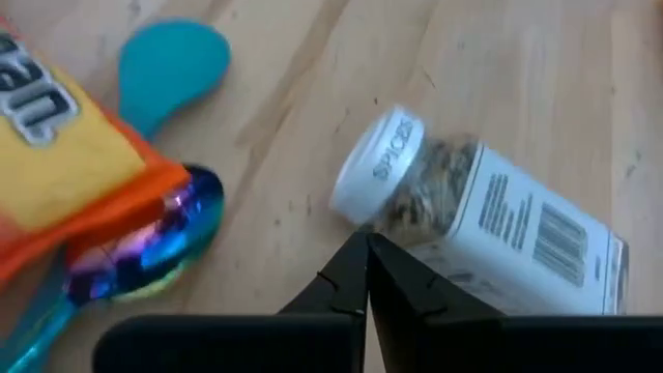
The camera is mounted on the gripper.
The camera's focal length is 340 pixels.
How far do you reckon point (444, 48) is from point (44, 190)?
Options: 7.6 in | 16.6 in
7.6 in
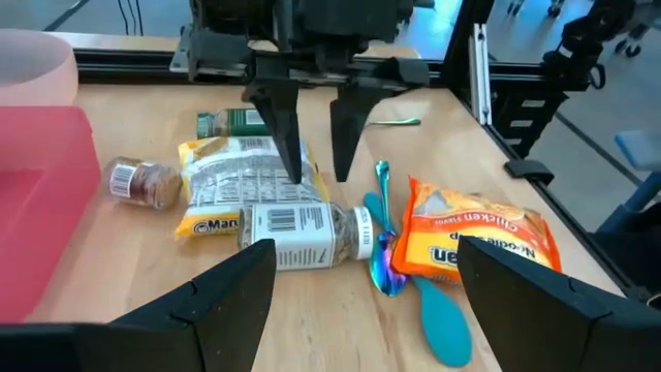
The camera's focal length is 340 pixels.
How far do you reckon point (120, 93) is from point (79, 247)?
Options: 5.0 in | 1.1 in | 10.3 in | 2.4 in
10.3 in
